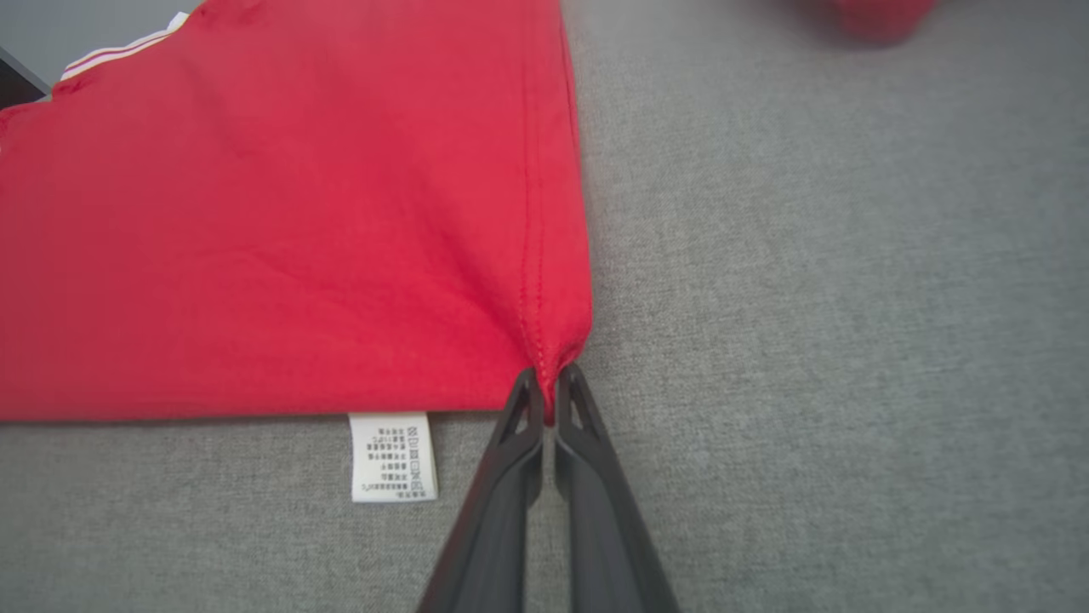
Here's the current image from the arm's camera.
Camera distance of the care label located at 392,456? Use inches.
Around 4.6 inches
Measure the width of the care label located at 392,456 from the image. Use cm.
Around 2.4 centimeters
